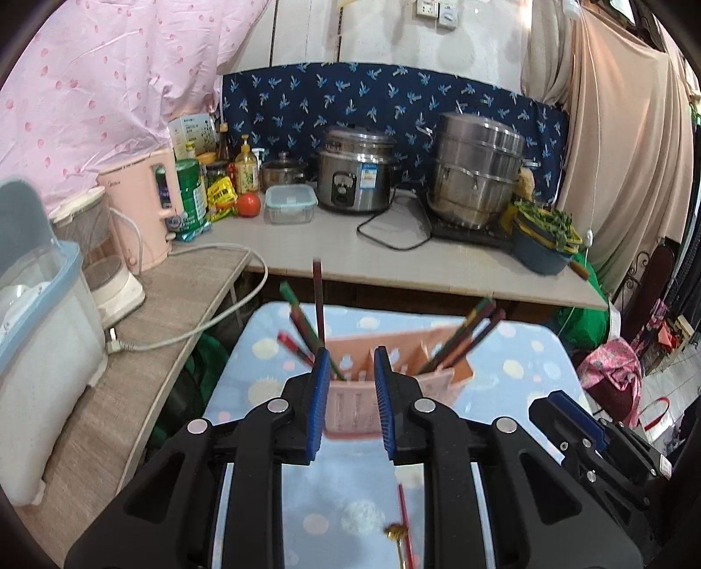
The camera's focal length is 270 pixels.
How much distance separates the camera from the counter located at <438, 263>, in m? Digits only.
0.645

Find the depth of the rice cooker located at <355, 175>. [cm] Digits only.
73.3

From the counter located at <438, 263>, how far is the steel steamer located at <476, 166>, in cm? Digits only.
28.3

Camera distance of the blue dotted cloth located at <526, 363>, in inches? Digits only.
17.0

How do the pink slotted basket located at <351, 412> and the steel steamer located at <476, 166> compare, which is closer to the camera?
pink slotted basket

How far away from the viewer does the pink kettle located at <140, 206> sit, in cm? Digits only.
41.2

